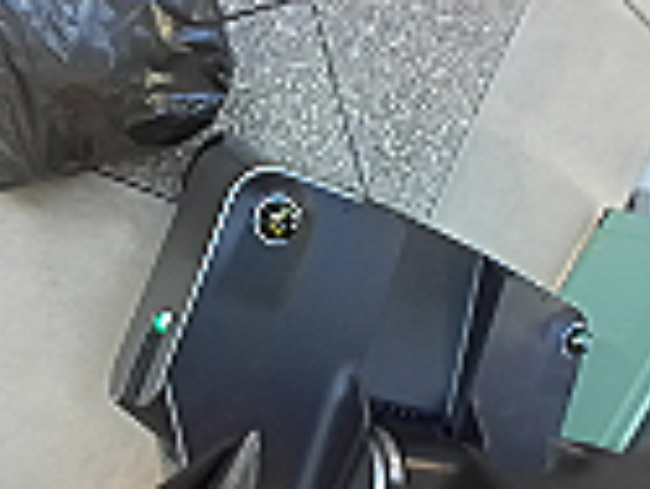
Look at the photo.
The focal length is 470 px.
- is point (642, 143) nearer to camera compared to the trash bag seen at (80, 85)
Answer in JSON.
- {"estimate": false}
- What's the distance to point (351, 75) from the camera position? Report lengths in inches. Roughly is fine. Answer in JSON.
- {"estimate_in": 31}
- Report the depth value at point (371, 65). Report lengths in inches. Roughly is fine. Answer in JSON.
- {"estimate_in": 32}
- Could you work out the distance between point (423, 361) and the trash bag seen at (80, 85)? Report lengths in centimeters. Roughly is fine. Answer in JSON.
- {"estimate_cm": 54}
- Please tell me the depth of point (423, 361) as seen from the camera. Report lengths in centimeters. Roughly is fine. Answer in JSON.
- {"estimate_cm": 65}
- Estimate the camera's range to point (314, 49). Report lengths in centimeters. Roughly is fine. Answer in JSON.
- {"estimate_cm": 77}
